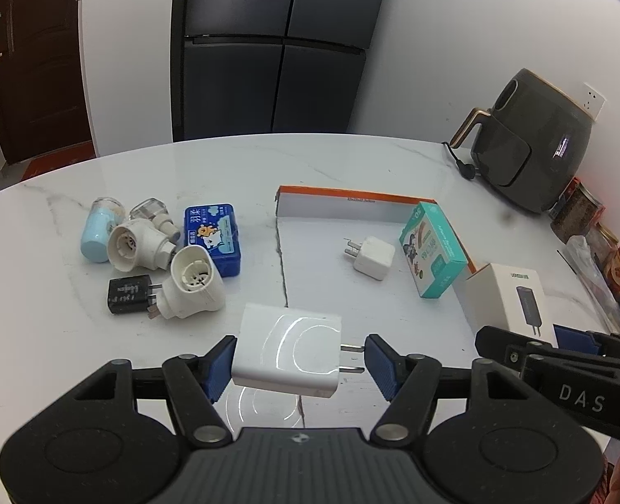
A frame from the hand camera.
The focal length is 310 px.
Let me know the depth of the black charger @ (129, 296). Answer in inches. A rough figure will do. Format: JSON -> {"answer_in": 10}
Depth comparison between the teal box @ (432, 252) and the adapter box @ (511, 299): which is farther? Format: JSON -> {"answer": "teal box"}
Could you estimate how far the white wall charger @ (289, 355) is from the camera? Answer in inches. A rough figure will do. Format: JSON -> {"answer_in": 5}
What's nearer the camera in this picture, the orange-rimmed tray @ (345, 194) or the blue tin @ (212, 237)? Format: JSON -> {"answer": "blue tin"}
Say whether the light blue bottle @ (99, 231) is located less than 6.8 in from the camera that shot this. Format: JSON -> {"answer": false}
